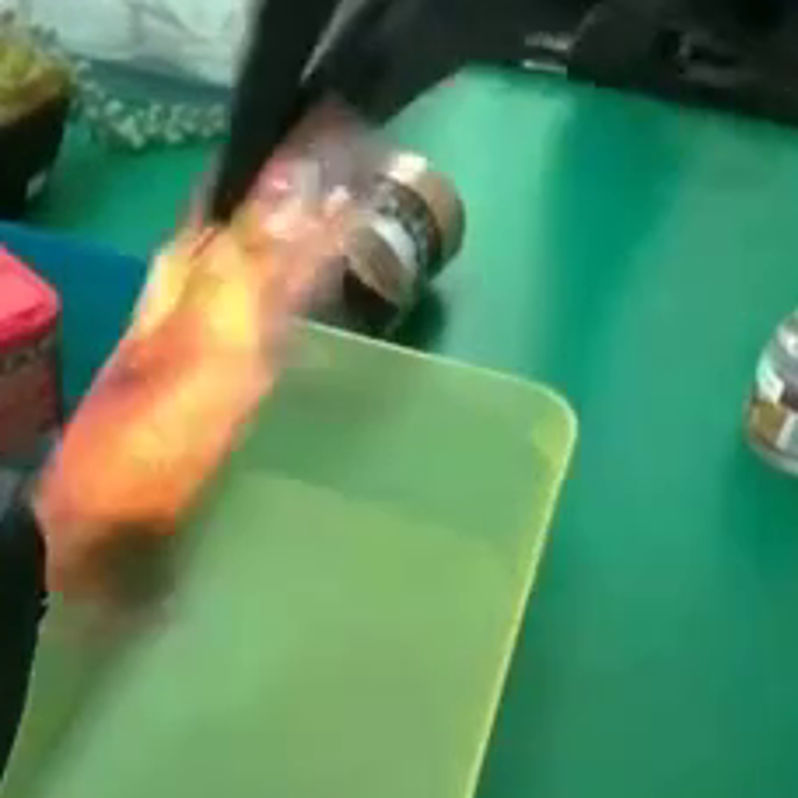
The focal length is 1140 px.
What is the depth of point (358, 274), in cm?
42.6
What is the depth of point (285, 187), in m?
0.206
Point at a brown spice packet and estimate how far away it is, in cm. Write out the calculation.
Position in the image: (187, 362)
Endpoints: (60, 591), (303, 166)
Size in pixels = sqrt((303 - 60)^2 + (591 - 166)^2) = 490 px
Real size: about 9.7 cm
Distance = focal length * real size / size in pixels = 1140 * 9.7 / 490 = 22.6 cm
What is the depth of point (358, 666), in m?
0.347
